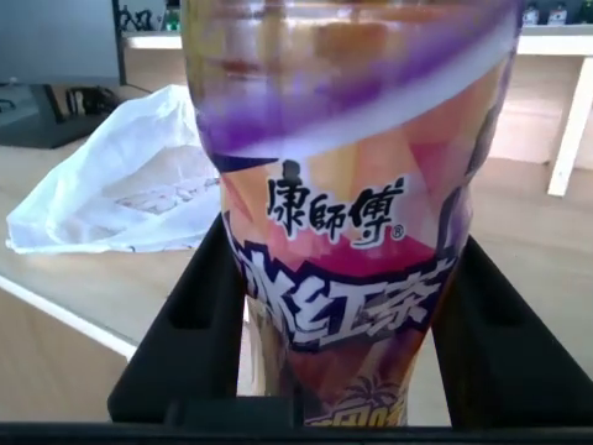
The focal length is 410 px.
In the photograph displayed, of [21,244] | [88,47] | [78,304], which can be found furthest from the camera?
[88,47]

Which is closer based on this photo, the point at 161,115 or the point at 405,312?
the point at 405,312

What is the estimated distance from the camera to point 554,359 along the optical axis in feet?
0.235

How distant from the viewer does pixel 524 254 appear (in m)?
0.392

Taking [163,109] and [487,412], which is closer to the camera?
[487,412]

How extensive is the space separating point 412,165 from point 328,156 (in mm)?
14

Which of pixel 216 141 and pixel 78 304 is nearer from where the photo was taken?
pixel 216 141

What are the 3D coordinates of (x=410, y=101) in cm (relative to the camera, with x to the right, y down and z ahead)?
(1.7, -1.8, 6.0)

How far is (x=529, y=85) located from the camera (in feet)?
1.782

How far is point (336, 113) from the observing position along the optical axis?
61 mm

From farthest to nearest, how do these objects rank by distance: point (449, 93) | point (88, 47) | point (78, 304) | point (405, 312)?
point (88, 47) > point (78, 304) > point (405, 312) > point (449, 93)

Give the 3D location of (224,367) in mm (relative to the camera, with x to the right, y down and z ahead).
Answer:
(-14, 28, 77)

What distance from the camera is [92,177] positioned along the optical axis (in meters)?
0.537

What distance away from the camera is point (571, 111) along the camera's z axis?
444mm

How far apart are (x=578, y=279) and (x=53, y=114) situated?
3.191 feet

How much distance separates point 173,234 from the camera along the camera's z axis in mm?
421

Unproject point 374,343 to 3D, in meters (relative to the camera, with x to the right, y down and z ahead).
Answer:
(0.017, 0.026, 0.087)

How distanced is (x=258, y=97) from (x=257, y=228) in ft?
0.082

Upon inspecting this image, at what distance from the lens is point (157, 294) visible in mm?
370

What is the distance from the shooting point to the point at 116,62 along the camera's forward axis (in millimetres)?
734

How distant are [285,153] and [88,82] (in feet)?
2.768

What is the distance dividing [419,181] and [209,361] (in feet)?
0.161
